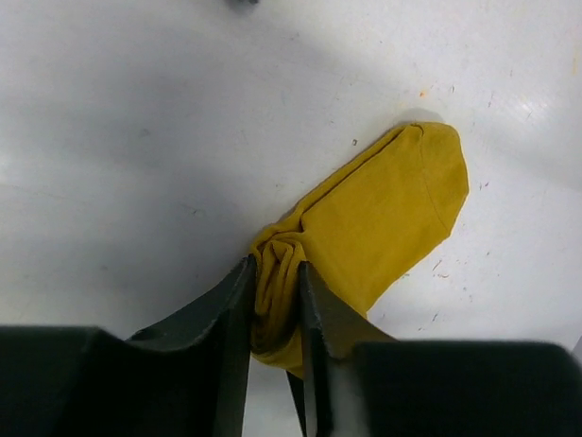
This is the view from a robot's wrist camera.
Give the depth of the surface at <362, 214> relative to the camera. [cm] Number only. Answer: 17.7
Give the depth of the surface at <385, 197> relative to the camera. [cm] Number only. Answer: 18.0
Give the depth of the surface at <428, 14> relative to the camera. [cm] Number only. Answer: 15.8
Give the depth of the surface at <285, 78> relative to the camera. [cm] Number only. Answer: 13.5
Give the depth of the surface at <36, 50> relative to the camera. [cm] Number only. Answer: 9.5
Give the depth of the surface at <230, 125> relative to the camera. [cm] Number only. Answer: 13.1
